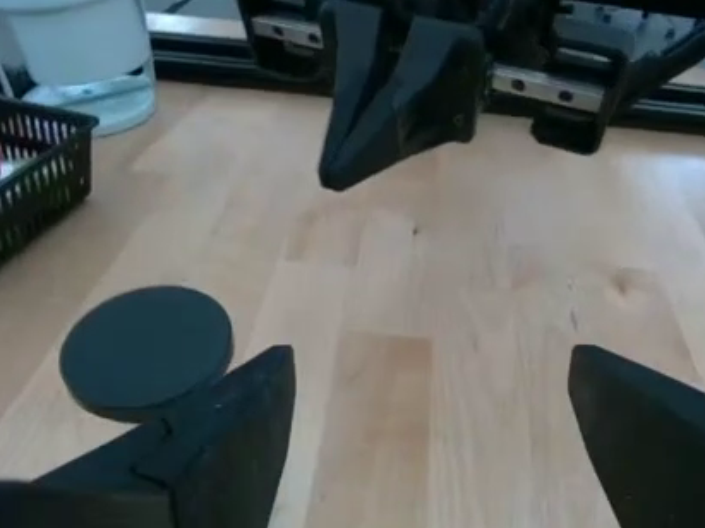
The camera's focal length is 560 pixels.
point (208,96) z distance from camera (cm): 49.7
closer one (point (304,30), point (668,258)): point (304,30)
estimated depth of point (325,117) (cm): 47.5
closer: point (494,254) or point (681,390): point (681,390)
